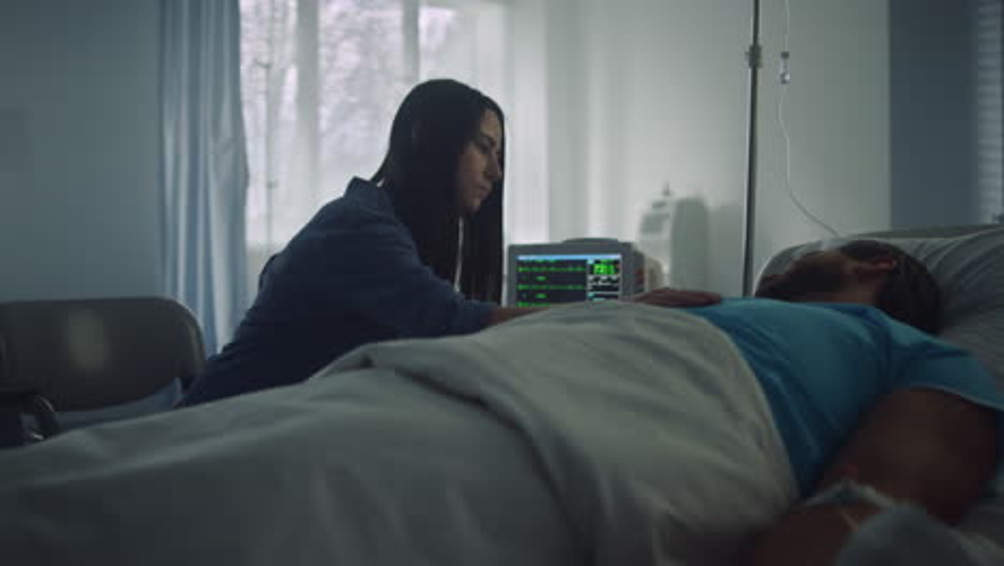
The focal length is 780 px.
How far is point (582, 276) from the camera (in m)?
1.943
